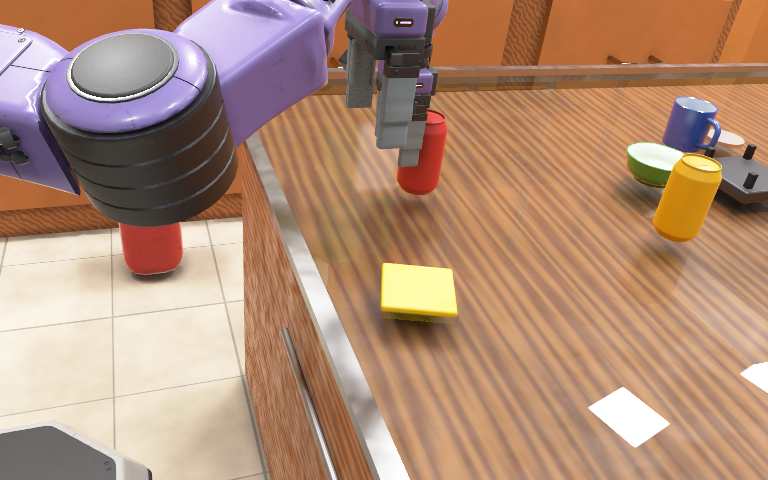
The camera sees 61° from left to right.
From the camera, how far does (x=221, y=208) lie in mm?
2370

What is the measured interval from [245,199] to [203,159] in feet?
3.544

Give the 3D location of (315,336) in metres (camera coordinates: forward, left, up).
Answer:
(0.904, 0.095, -0.134)

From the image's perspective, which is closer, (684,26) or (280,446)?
(280,446)

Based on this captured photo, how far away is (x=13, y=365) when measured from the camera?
5.563 ft

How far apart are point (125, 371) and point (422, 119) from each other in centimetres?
121.6

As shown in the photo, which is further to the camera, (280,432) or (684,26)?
(684,26)

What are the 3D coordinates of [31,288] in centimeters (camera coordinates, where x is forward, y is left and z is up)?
(195.8, 106.1, -14.6)

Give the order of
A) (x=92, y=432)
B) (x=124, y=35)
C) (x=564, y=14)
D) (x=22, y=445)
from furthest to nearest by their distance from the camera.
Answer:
(x=564, y=14) → (x=92, y=432) → (x=22, y=445) → (x=124, y=35)

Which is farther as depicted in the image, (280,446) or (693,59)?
(693,59)

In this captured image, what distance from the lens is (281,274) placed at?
1.102 meters

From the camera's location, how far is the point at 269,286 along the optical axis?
123.2cm

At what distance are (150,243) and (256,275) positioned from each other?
0.738 metres

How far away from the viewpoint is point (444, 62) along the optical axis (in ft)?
7.603

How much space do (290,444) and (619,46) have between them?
6.778 ft

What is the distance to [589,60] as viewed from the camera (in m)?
2.523

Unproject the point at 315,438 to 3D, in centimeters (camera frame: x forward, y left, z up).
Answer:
(91.3, 9.6, -27.9)

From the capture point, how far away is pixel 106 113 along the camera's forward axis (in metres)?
0.324

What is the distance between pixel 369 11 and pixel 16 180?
6.064 feet

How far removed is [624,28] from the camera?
2496 mm

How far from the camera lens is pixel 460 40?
2.291m

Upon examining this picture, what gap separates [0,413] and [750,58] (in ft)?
14.038

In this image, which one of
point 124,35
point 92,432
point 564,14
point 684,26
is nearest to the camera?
point 124,35
